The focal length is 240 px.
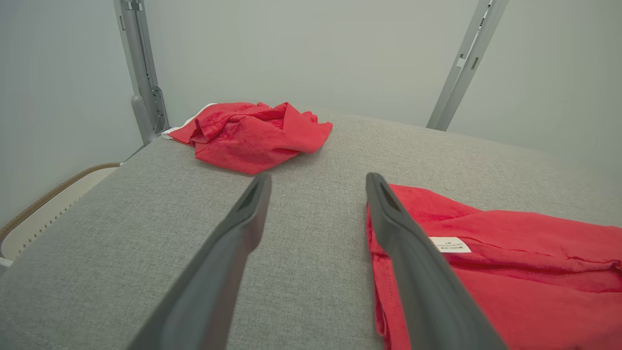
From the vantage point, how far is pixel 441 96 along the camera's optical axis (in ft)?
2.52

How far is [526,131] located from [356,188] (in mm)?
852

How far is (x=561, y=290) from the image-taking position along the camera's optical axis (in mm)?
198

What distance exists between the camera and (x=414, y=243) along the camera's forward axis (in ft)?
0.23

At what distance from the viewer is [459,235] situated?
22.9cm

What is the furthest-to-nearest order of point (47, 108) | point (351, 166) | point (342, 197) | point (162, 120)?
point (162, 120) > point (47, 108) > point (351, 166) > point (342, 197)

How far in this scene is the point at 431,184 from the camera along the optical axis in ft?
1.05

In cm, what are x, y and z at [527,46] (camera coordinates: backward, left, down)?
(-65.8, -63.1, -35.0)

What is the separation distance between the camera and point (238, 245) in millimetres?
73

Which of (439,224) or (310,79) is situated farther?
(310,79)

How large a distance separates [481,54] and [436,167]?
567 mm

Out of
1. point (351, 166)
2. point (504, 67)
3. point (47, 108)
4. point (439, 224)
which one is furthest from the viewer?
point (504, 67)

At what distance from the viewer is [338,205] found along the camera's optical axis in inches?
10.58

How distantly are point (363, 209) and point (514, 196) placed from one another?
0.23m

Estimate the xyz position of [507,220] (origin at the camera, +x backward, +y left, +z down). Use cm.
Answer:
(-25.3, -21.5, 5.9)

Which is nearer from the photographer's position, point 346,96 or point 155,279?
point 155,279

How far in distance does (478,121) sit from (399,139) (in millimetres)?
562

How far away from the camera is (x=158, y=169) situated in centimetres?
29.2

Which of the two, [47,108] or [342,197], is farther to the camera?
[47,108]

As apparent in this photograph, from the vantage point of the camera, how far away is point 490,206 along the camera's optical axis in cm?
29.7

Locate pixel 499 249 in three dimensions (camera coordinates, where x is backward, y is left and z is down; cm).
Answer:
(-22.0, -18.0, 7.9)

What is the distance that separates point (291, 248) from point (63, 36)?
663 mm
